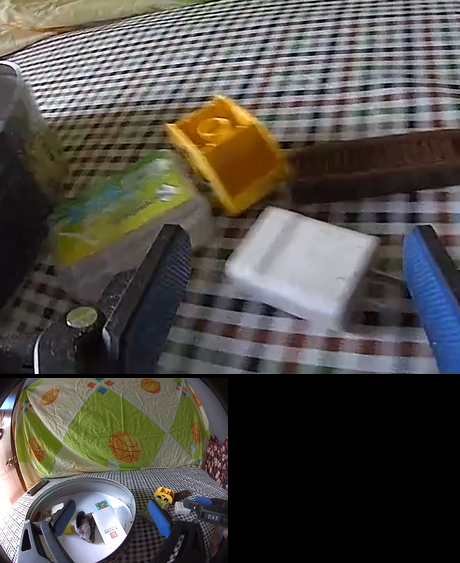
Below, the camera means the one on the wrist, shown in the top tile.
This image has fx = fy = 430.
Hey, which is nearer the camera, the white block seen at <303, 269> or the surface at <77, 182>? The white block seen at <303, 269>.
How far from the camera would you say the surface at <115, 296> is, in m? About 0.091 m.
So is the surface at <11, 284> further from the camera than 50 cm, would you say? No.
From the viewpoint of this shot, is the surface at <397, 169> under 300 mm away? Yes.
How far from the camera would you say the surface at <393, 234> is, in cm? About 17.3 cm.
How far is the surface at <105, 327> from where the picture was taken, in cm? About 8.0 cm.
